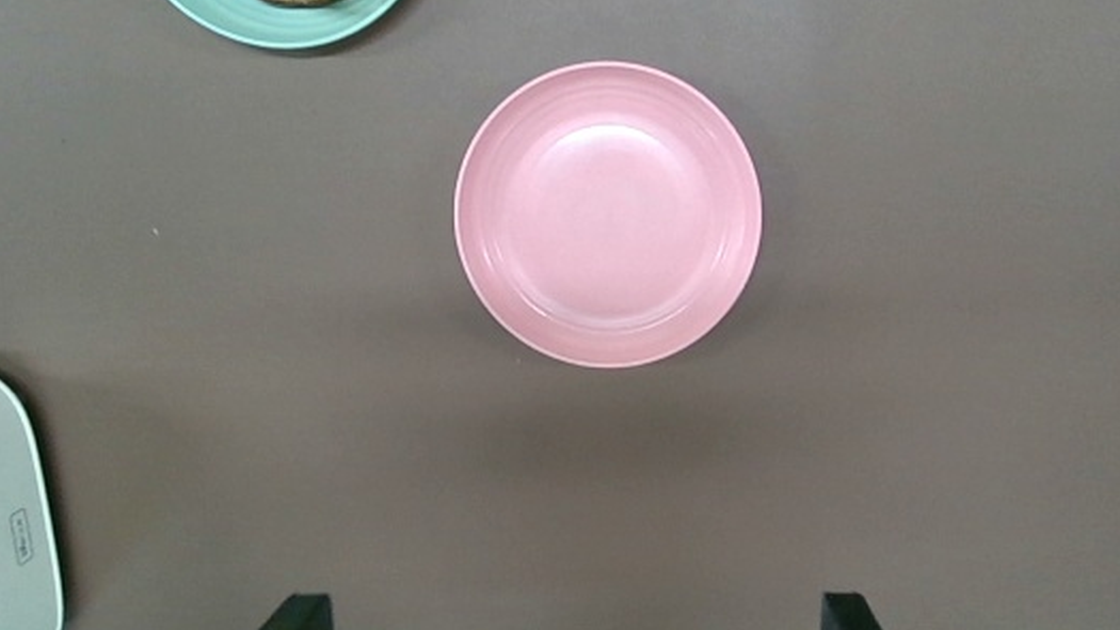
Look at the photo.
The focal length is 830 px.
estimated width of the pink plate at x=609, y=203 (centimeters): 20
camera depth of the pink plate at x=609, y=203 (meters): 0.55
